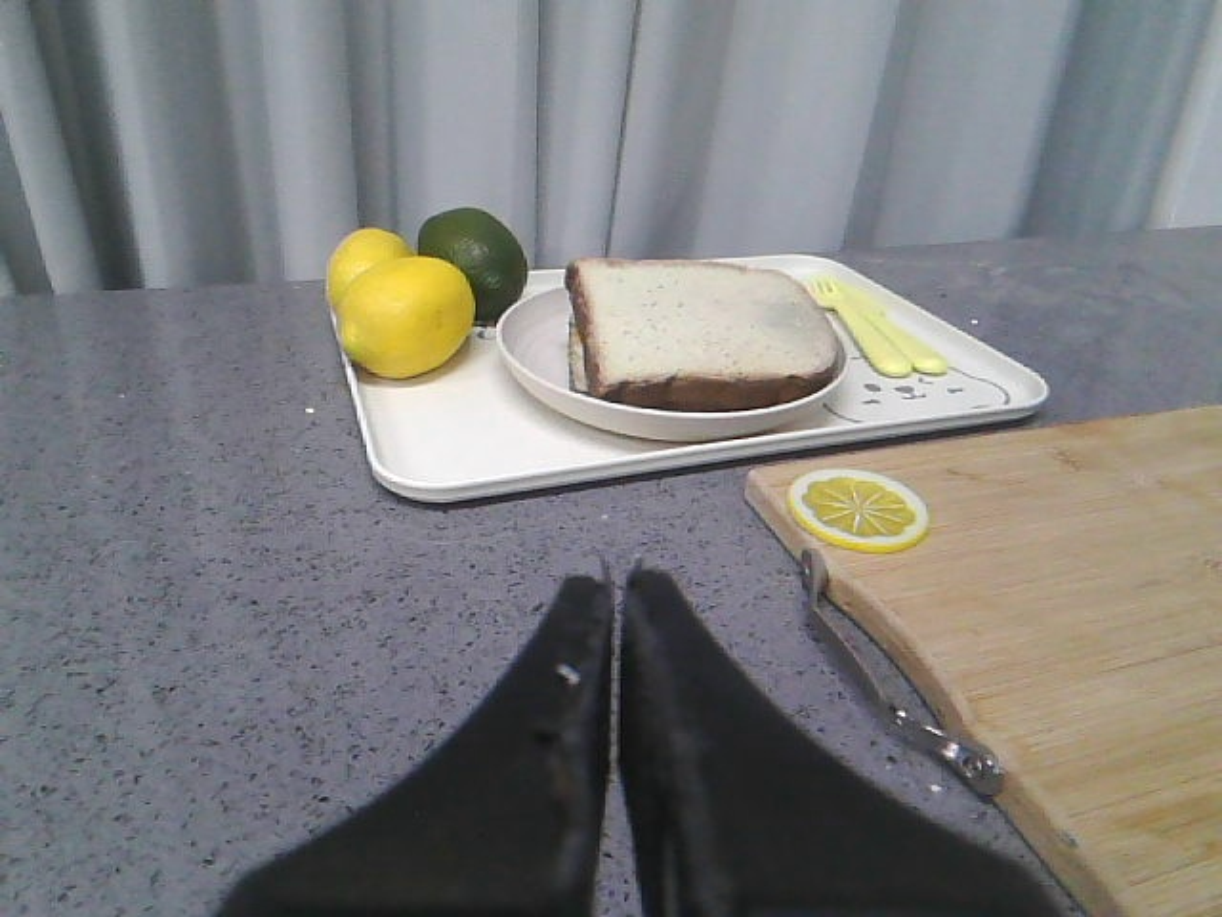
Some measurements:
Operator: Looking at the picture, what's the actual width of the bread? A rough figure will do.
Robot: 14 centimetres
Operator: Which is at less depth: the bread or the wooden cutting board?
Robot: the wooden cutting board
